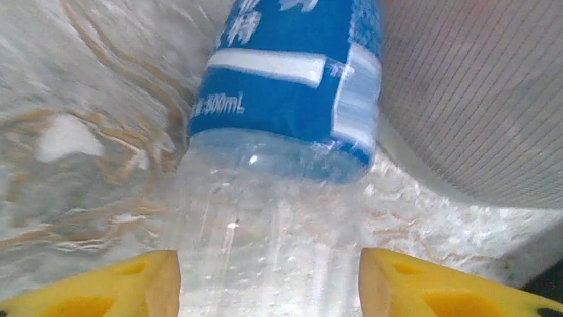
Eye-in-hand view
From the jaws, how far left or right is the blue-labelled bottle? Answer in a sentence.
That's 3 mm left.

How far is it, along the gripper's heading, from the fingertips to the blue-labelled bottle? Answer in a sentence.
I'd say 67 mm.

